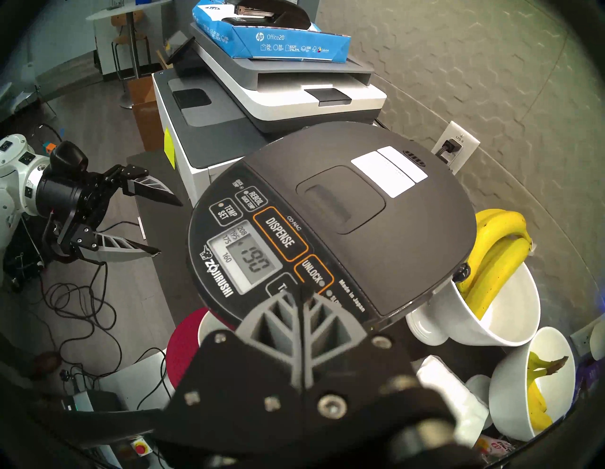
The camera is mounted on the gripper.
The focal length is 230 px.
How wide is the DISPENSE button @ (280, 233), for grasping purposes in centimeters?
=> About 1.9 cm, judging by the image.
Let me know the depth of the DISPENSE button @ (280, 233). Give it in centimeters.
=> Roughly 15.7 cm.
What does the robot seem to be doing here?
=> Possibly reaching toward the water boiler's control panel
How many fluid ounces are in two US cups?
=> 16 fluid ounces
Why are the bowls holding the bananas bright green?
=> The bowls with the bananas are actually white.
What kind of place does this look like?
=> It looks like an indoor office or break area, with a textured wall and a dark grey floor.
